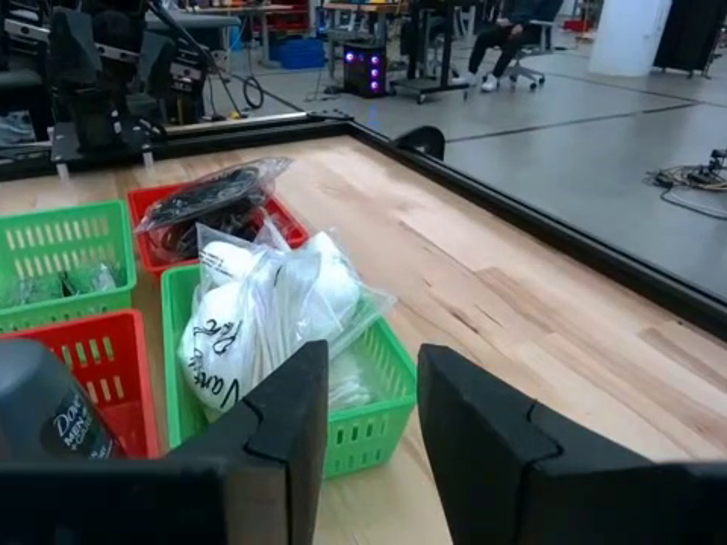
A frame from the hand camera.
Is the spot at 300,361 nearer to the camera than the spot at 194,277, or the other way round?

the spot at 300,361

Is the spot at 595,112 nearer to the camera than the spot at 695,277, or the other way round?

the spot at 695,277

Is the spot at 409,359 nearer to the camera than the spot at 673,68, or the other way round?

the spot at 409,359

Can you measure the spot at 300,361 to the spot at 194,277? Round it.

roughly 24 cm

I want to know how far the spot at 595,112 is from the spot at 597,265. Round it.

roughly 476 cm

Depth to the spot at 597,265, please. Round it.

roughly 44 cm

